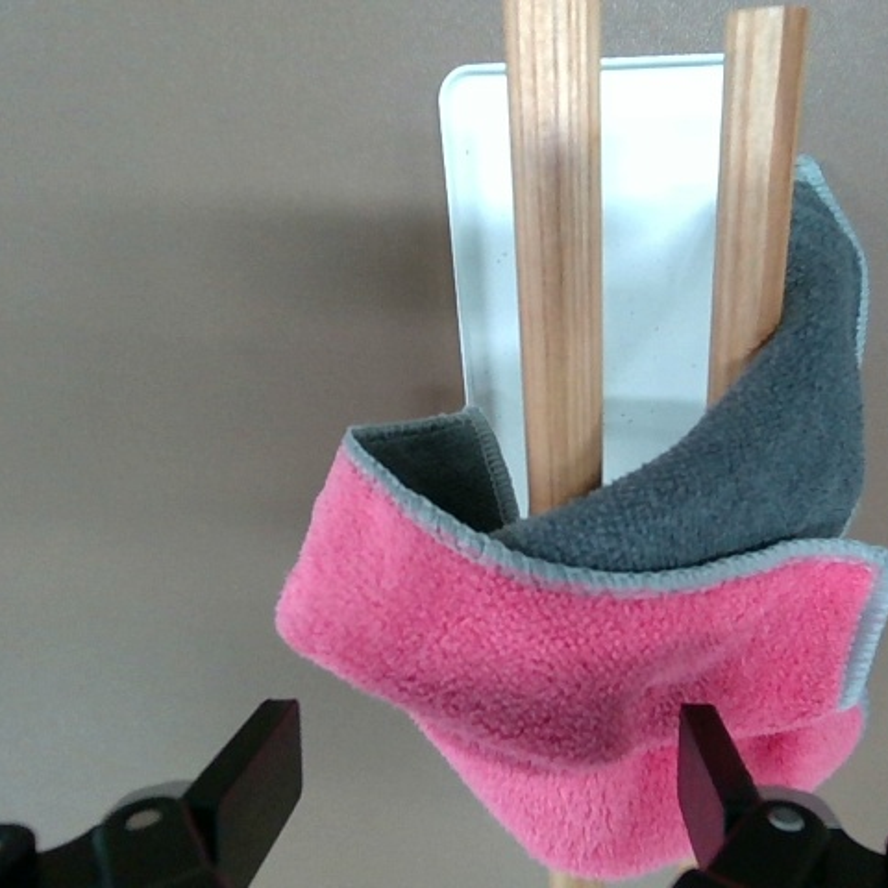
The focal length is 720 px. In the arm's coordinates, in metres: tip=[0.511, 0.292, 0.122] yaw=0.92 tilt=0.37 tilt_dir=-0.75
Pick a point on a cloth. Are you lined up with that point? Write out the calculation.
Cloth: at (626, 668)
Where the gripper would land: (491, 723)
Offset right in the image ≈ 0.028 m
Offset up in the image ≈ 0.036 m
Image right, in the arm's axes = (cos(yaw), sin(yaw)) = (cos(0.92), sin(0.92)) = (0.606, 0.796)
Image up, in the arm's axes = (-sin(yaw), cos(yaw)) = (-0.796, 0.606)
Move = offset right × image right + offset up × image up = 0.028 × (0.606, 0.796) + 0.036 × (-0.796, 0.606) = (-0.012, 0.044) m
New position = tip + move = (0.511, 0.292) + (-0.012, 0.044) = (0.499, 0.336) m
Distance to move = √((-0.012)² + 0.044²) = 0.046 m
Lined up (within 0.02 m)? 0.046 ≥ 0.02, so no
